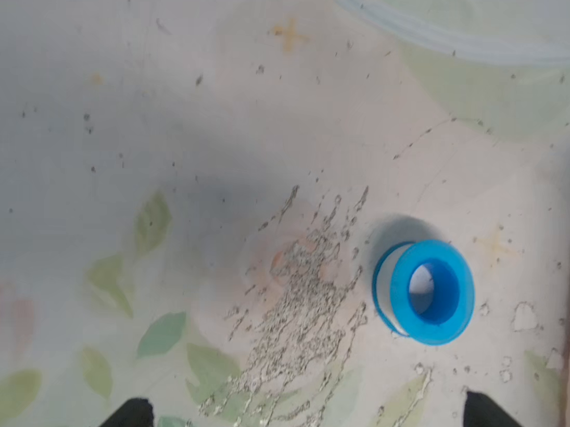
**How far must I push the gripper forward so the fingertips line up with the blue sealing tape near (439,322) (centimeters)?**
8.4 cm

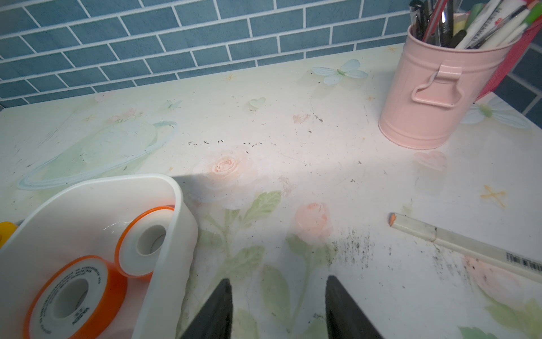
**How far must I push the gripper forward so the fingertips line up with the pink cup (centimeters)?**
15.5 cm

